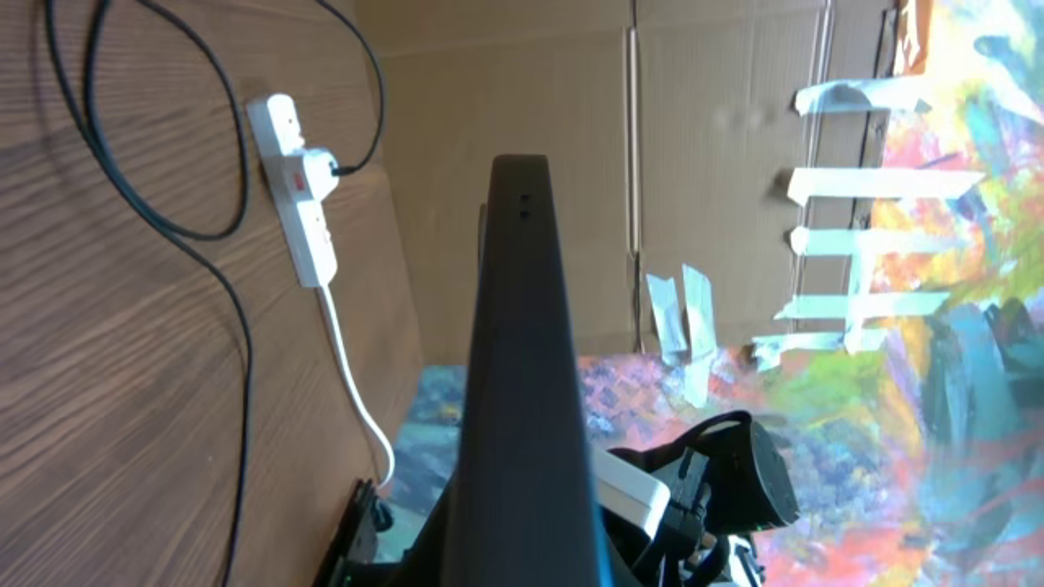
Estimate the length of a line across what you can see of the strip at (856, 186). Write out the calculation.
Actual size ~ 32.7 cm
Edges: (788, 186), (971, 186)
Apparent size = 971 - 788 = 183 px
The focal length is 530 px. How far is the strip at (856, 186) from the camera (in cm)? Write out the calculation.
Distance = focal length * actual size / apparent size = 530 * 32.7 / 183 = 94.7 cm
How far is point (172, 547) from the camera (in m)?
0.38
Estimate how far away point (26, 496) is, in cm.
28.4
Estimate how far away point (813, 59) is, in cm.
86.7
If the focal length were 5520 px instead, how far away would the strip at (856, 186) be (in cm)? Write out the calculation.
Distance = focal length * actual size / apparent size = 5520 * 32.7 / 183 = 986.4 cm
